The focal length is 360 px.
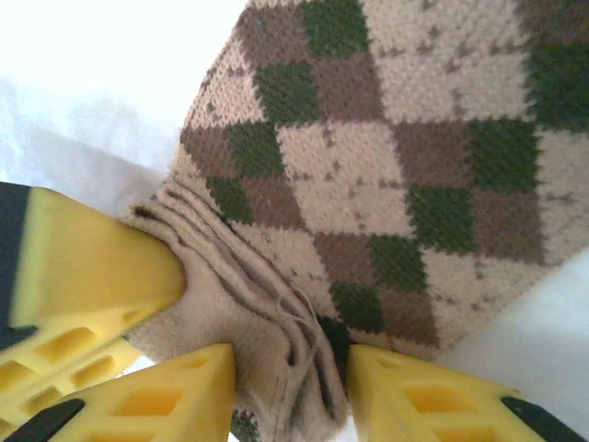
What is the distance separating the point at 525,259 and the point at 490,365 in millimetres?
28

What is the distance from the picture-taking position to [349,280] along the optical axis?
0.082 metres

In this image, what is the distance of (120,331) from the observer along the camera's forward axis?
87mm

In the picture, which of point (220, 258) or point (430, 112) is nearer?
point (430, 112)

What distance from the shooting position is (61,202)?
0.274ft

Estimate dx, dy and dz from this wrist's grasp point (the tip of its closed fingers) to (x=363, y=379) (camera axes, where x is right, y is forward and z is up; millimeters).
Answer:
(15, -14, 1)

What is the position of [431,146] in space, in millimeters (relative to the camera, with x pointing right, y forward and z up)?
(26, 67, 15)

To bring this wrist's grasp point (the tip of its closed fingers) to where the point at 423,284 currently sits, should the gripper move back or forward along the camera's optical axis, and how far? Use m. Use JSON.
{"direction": "back", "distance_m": 0.018}

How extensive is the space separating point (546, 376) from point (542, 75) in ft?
0.200

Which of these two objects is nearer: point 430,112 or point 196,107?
point 430,112

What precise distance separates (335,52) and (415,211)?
0.035 m

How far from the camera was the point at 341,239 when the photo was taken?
3.14 inches

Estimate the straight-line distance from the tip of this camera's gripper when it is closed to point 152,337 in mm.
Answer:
40

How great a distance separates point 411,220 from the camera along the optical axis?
72mm

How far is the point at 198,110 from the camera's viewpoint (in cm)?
8.6

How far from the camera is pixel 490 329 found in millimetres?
79

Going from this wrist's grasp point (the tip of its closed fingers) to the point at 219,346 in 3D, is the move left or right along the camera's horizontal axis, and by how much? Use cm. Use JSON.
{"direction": "left", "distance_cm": 1.9}

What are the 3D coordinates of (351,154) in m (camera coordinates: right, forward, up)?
(0.011, 0.073, 0.014)

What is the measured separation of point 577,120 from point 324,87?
44 millimetres

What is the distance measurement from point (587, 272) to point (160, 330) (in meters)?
0.099

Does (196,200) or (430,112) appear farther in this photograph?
(196,200)

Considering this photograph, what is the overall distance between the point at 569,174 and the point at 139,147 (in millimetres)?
109

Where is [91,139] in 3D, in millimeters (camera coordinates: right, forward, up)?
(-68, 120, 29)

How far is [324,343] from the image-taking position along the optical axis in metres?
0.086

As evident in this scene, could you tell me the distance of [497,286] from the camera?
0.237 feet
